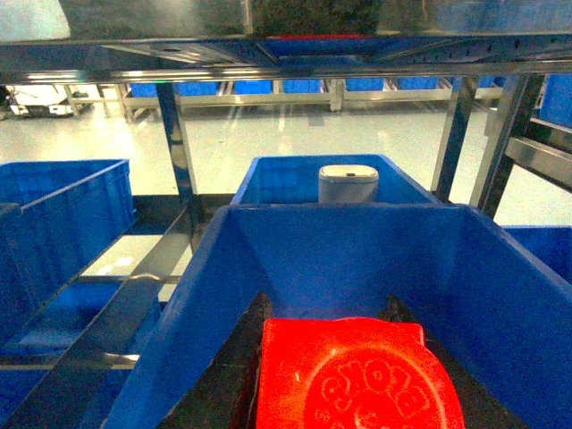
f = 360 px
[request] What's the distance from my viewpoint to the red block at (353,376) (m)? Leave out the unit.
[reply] 0.063
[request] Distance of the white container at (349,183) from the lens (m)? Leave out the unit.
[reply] 0.776
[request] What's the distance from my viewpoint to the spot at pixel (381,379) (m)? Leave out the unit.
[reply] 0.061
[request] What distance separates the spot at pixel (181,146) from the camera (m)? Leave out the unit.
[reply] 0.852
